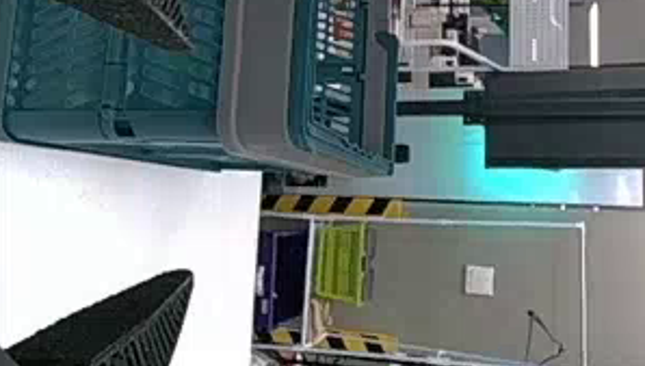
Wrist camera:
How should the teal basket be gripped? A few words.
Gently, by its rim
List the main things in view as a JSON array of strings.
["teal and grey basket", "white surface", "black gripper fingers", "lime green crate", "purple bin", "yellow and black striped bars", "white frame", "black cable"]
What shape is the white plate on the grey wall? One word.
Square
I'd like the distance from the camera to the basket at [262, 31]. Tell me briefly.
About 1.0 ft.
